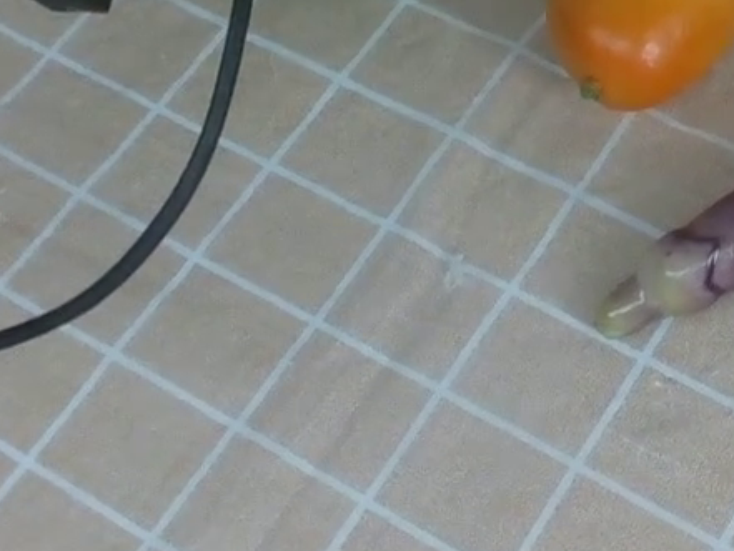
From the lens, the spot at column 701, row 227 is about forty-five centimetres away.
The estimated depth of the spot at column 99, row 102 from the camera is fifty-five centimetres.
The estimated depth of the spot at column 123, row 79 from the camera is fifty-five centimetres.
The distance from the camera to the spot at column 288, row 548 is forty-five centimetres.
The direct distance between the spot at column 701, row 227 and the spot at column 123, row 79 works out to twenty-two centimetres.
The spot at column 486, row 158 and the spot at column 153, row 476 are fourteen centimetres apart.
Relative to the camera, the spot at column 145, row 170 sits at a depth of fifty-three centimetres.
